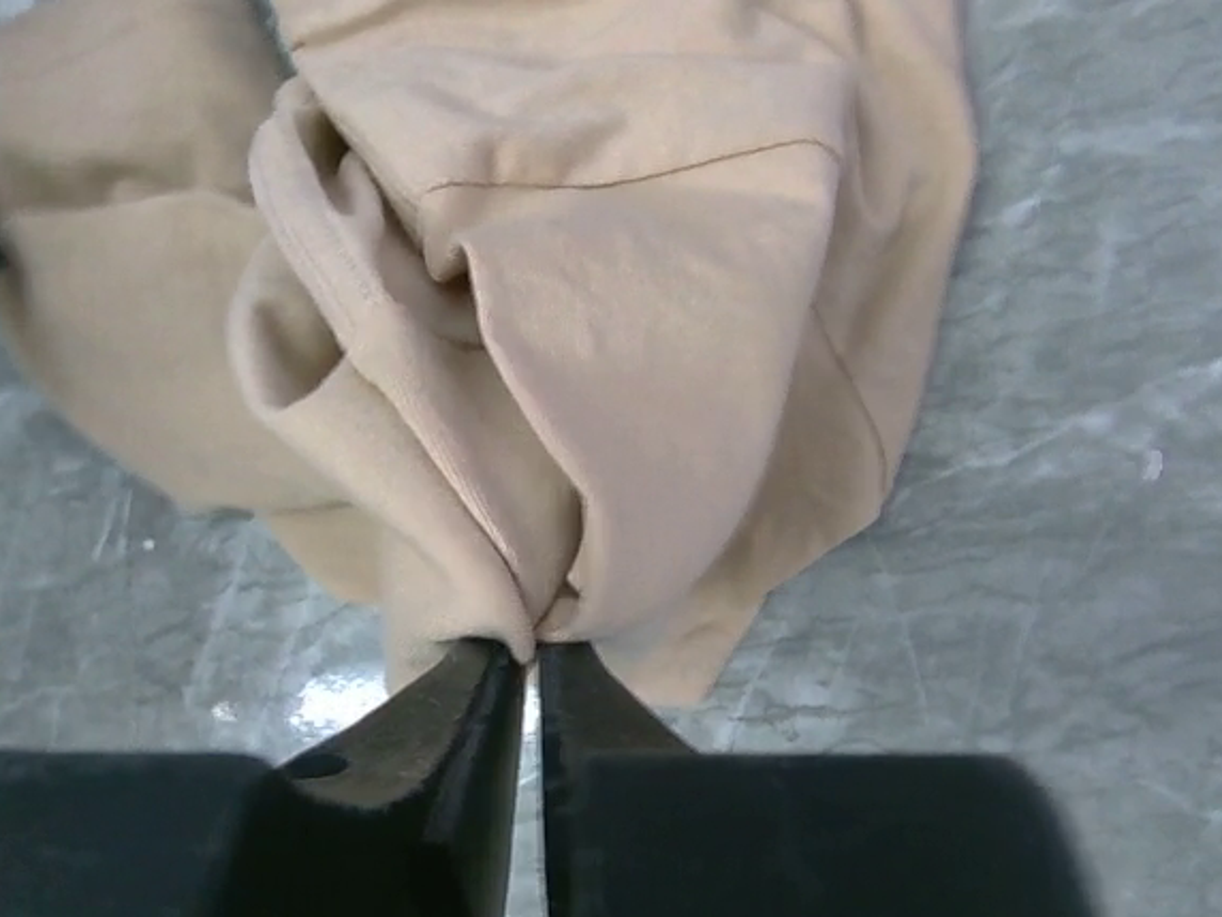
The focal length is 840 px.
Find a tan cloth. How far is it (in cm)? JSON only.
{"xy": [552, 343], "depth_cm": 16.3}
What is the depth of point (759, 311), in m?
0.184
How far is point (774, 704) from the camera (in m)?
0.267
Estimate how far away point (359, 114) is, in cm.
20.0
